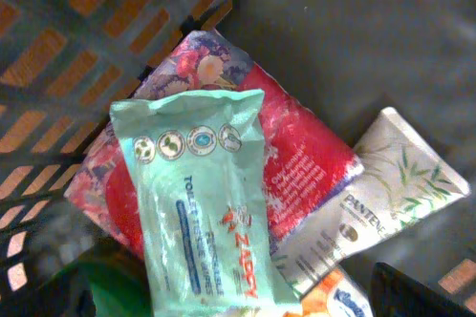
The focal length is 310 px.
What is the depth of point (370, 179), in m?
0.190
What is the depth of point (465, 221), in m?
0.215
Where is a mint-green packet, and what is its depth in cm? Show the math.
Pixel: (189, 134)
Edge pixels: (184, 92), (221, 311)
Size in the image = √((221 − 184)² + (311 − 92)²) = 222 px
True size ≈ 10.8 cm
Depth = focal length × true size ÷ size in the image = 310 × 10.8 ÷ 222 = 15.1 cm
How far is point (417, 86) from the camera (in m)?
0.209
